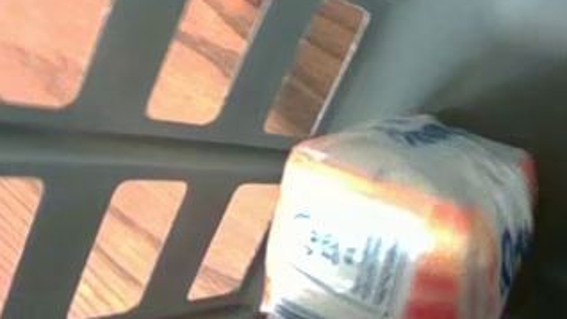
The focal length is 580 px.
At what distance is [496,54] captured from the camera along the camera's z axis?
105mm

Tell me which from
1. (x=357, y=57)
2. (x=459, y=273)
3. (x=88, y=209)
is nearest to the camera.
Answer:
(x=459, y=273)

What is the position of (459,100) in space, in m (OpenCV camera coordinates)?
(0.034, -0.011, 0.109)

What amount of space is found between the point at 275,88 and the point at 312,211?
33 mm

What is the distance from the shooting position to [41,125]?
0.258 ft

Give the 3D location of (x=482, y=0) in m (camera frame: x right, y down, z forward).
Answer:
(0.038, -0.031, 0.106)

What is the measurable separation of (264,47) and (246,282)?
5.6 centimetres

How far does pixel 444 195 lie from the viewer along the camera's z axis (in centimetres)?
6.9

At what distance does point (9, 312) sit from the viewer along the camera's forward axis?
90mm

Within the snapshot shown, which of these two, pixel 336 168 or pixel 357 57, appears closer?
pixel 336 168

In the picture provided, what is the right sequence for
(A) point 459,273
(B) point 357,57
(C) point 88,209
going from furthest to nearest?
(B) point 357,57
(C) point 88,209
(A) point 459,273

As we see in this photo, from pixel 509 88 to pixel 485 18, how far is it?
1.4cm

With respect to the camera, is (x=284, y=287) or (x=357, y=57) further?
(x=357, y=57)

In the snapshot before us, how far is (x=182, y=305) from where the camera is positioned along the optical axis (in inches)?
4.57

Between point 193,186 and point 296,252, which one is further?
point 193,186

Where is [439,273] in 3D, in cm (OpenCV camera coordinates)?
(1.9, 1.4, 6.7)

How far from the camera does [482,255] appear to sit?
0.222ft

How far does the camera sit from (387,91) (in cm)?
11.8

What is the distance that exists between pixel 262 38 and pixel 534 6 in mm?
50

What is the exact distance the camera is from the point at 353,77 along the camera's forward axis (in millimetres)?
120

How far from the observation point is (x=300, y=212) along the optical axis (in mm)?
75
